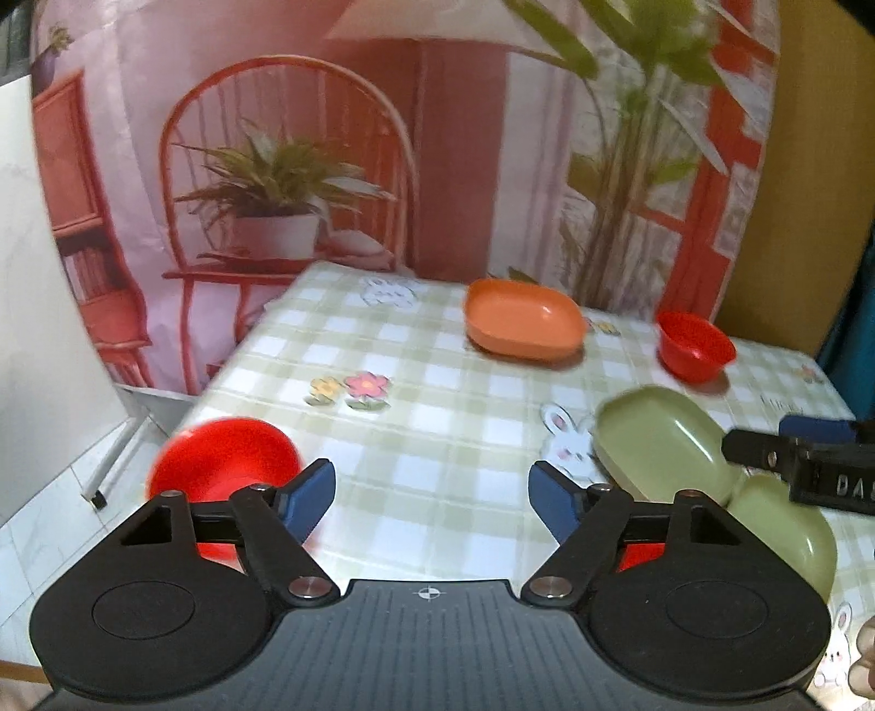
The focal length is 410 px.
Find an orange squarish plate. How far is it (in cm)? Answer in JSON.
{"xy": [514, 319], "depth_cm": 51.7}
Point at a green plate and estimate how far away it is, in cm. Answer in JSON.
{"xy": [654, 440], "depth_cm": 36.0}
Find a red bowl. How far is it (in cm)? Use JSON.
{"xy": [697, 359], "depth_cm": 40.8}
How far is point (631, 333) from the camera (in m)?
0.528
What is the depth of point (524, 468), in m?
0.341
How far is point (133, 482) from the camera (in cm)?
83.8
